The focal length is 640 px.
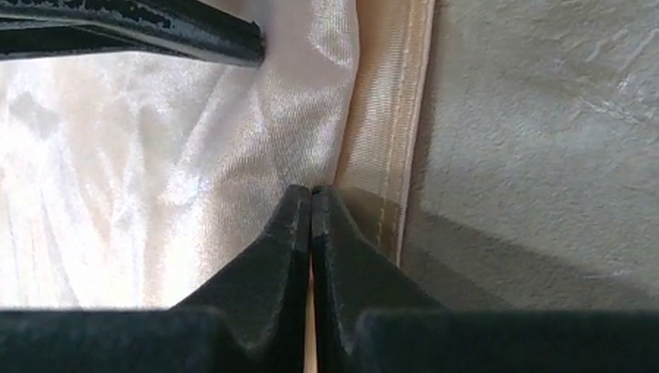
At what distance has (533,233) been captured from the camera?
0.120 metres

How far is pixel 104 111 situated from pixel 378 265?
15.4 centimetres

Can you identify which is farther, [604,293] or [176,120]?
[176,120]

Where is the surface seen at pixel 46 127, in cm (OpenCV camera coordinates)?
(-11.4, -2.4, 25.2)

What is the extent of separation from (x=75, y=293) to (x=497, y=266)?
0.567 feet

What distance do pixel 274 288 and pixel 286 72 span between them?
2.99 inches

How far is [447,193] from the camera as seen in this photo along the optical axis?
0.434 ft

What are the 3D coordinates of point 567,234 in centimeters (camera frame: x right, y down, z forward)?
(4.3, 0.8, 11.6)

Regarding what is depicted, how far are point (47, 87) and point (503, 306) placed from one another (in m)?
0.200

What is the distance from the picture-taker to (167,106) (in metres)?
0.192

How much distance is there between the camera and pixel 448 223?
13.2 cm

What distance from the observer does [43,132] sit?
254 mm

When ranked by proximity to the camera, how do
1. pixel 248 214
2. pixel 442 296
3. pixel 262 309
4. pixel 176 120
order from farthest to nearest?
pixel 176 120 → pixel 248 214 → pixel 442 296 → pixel 262 309

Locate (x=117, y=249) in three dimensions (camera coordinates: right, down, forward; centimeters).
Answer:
(-7.2, 2.1, 21.6)

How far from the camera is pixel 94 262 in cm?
22.9

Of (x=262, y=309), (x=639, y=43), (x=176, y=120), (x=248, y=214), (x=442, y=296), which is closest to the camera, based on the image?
(x=262, y=309)

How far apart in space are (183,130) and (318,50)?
0.195ft

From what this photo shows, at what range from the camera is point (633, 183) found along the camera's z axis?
0.108m

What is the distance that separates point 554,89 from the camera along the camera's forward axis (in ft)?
0.379

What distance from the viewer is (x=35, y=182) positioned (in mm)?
261

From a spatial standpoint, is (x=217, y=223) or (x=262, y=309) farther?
(x=217, y=223)

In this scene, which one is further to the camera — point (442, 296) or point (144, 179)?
point (144, 179)

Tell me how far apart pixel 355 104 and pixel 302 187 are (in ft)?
0.074
